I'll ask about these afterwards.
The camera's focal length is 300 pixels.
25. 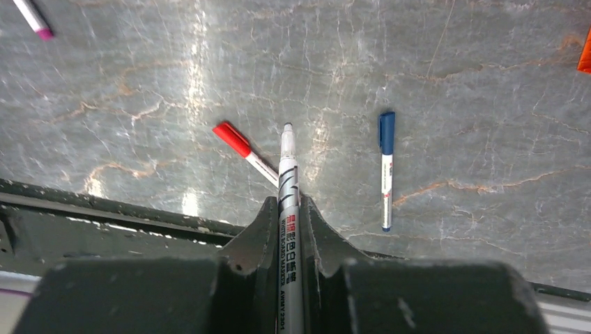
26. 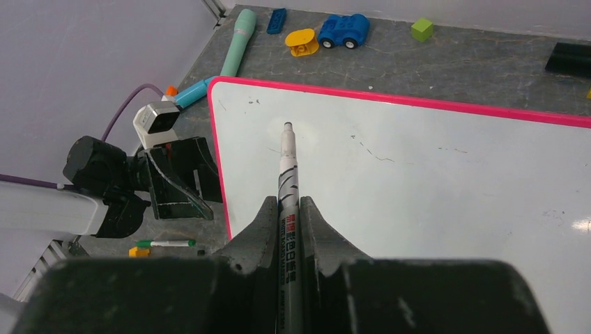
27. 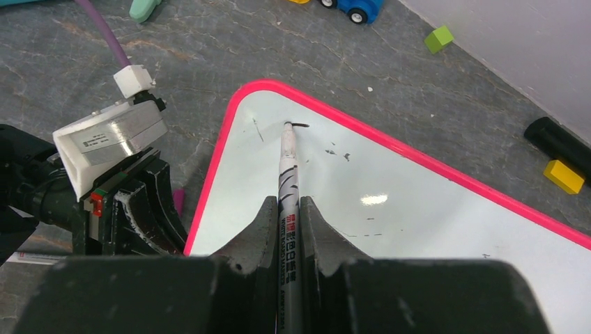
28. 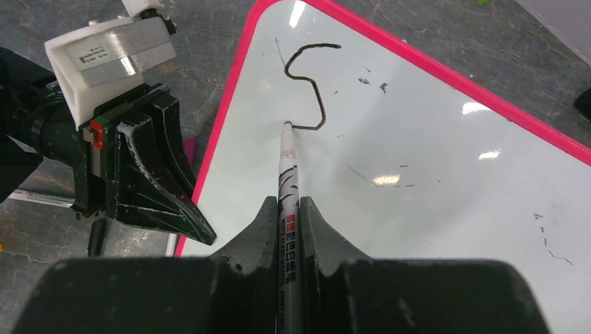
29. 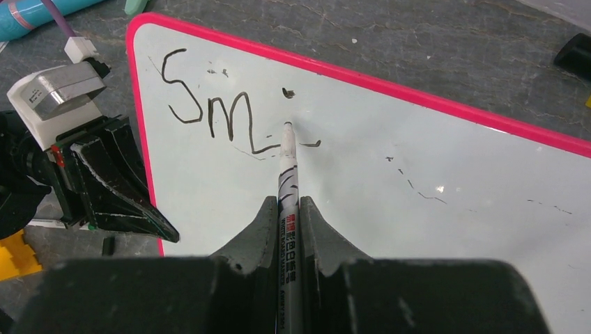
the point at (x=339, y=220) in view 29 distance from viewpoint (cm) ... 20.3
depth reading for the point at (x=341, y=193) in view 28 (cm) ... 19.1
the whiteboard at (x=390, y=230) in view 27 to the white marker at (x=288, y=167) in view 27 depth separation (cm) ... 5.7
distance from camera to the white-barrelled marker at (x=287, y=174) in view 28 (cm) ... 13.7
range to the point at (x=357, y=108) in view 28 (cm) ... 15.9
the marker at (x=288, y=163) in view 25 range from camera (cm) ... 15.2
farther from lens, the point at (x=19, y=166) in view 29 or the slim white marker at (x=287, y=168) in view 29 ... point at (x=19, y=166) in view 29
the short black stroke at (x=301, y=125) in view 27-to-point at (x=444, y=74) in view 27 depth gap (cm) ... 26.8
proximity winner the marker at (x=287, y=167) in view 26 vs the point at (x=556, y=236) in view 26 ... marker at (x=287, y=167) in view 26
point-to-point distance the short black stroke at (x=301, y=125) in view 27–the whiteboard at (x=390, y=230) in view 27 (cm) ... 9.1
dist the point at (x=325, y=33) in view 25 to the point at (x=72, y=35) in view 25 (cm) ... 21.6
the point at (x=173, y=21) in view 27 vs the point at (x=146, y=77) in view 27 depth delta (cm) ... 18.8
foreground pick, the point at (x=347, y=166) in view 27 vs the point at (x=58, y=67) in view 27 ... point at (x=347, y=166) in view 27
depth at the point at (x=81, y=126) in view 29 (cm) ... 26.3
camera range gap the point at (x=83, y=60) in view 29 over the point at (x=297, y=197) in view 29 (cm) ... 11.7
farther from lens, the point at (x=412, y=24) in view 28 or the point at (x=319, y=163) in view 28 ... point at (x=412, y=24) in view 28
